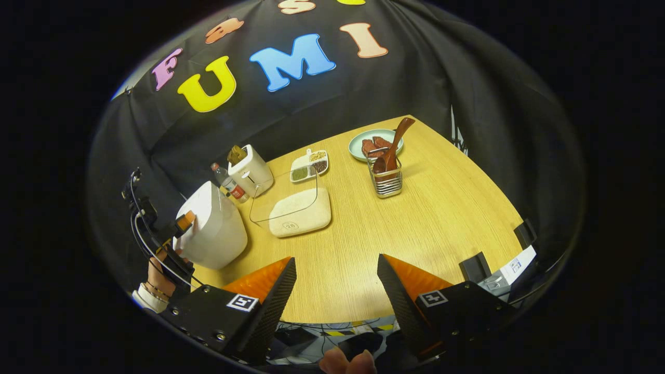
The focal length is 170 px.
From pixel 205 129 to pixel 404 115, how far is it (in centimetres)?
107.4

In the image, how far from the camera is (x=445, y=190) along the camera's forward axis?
1.224 feet

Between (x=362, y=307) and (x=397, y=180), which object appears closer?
(x=362, y=307)

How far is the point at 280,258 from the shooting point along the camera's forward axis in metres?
0.406

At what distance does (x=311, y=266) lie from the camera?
14.39 inches

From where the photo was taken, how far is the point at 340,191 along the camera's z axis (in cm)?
50.4

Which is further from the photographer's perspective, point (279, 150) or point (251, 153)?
point (279, 150)

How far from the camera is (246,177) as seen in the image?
546 mm

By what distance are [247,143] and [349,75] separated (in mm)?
650

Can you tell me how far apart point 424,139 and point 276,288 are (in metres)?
0.655

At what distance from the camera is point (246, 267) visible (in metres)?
0.416

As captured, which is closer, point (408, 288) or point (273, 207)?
point (408, 288)

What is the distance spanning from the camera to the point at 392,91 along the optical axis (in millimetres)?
679

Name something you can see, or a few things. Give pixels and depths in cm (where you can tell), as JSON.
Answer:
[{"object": "wooden spoon", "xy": [396, 143], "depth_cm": 36.8}, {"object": "white toaster", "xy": [251, 168], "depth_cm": 54.5}, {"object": "wooden table", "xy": [441, 218], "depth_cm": 33.0}, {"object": "plastic bottle", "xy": [228, 187], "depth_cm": 56.4}, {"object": "wire chopstick holder", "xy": [387, 179]}]

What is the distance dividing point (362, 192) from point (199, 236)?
0.473 metres

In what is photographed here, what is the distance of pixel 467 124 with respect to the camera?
61.8cm

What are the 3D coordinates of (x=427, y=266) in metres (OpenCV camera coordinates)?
(0.195, 0.178, 0.273)

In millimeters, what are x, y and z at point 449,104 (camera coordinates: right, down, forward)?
(686, -583, 674)
